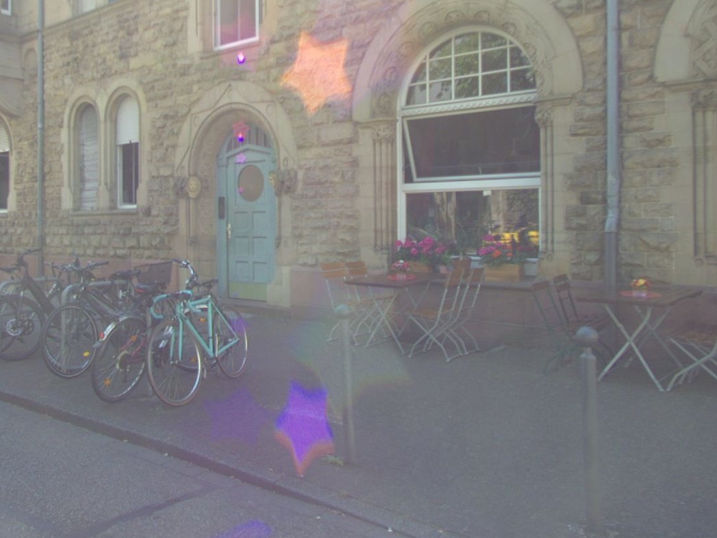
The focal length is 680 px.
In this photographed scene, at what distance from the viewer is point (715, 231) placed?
703cm

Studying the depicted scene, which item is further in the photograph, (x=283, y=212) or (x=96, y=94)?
(x=96, y=94)

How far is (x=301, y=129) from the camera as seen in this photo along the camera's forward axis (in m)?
9.38

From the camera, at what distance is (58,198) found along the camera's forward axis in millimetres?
12701

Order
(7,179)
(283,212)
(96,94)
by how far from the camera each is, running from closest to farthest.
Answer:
(283,212), (96,94), (7,179)

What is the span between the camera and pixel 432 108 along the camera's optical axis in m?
8.69

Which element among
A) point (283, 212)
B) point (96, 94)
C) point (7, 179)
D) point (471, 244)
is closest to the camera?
point (471, 244)

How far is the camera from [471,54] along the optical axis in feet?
27.7

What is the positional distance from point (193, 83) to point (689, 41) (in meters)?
6.74

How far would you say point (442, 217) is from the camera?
10.0m

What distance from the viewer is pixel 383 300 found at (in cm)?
879

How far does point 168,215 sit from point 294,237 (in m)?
2.66

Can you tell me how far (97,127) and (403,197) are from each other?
6.62 meters

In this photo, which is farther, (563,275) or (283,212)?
(283,212)

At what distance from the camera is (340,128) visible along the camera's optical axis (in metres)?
9.01

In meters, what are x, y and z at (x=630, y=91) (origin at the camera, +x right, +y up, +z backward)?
(2.64, 1.72, -7.22)

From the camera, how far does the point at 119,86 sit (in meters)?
11.5

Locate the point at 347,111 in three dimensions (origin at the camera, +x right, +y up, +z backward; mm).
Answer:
(-149, 2018, -8927)

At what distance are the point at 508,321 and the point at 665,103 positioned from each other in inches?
104

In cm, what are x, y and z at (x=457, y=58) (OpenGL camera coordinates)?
(119, 251, -849)

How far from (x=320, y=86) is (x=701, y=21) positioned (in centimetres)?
433

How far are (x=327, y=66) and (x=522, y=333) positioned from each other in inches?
163

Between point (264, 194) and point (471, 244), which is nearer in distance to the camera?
point (471, 244)
